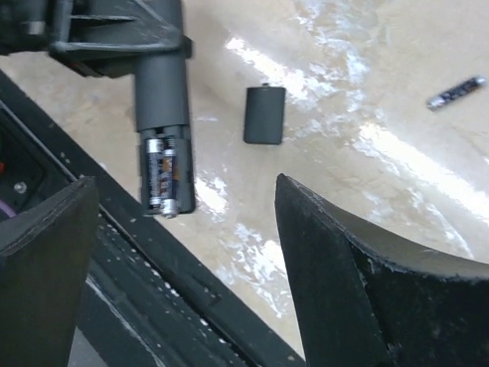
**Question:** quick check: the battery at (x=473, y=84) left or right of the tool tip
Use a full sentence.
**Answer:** From the hand's current position, the battery at (x=473, y=84) is to the right.

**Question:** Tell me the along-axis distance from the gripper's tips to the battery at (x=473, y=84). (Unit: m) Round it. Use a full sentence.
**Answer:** Depth-wise, along the approach, the battery at (x=473, y=84) lies in front of the fingers by 0.15 m.

